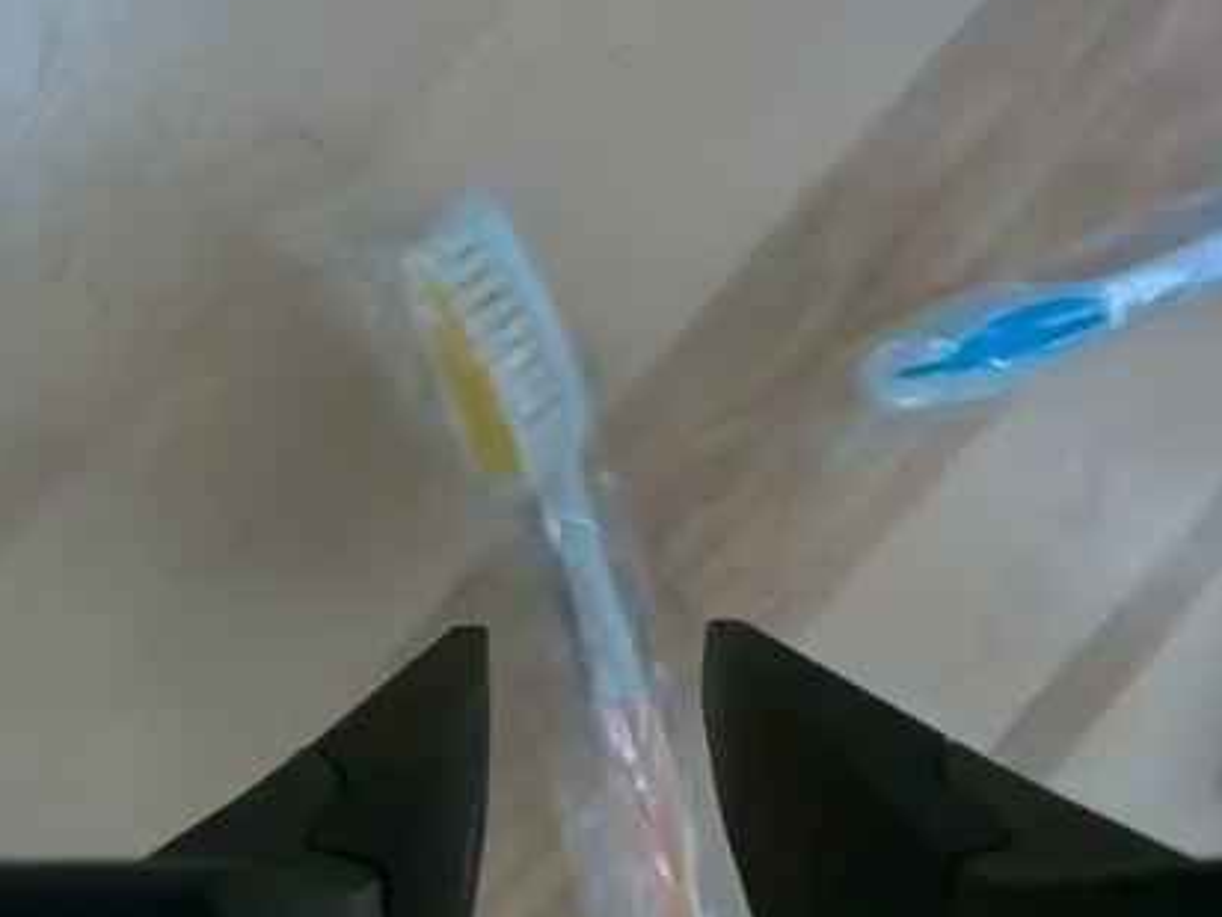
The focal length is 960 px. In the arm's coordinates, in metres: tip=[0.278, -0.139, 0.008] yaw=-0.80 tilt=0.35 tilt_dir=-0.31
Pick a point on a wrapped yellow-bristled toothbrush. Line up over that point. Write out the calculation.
Wrapped yellow-bristled toothbrush: at (514, 428)
Going straight down, the gripper lands at: (548, 608)
Error right in the image: about -0.007 m
Error up in the image: about 0.025 m
Image right, in the arm's axes = (cos(yaw), sin(yaw)) = (cos(-0.80), sin(-0.80)) = (0.697, -0.717)
Image up, in the arm's axes = (-sin(yaw), cos(yaw)) = (0.717, 0.697)
Move = error right * image right + error up * image up = -0.007 * (0.697, -0.717) + 0.025 * (0.717, 0.697) = (0.013, 0.022) m
Target = tip + move = (0.278, -0.139) + (0.013, 0.022) = (0.291, -0.117) m
Length of the move = sqrt(0.013^2 + 0.022^2) = 0.026 m
Lined up already (within 0.02 m)? 0.026 >= 0.02, so no
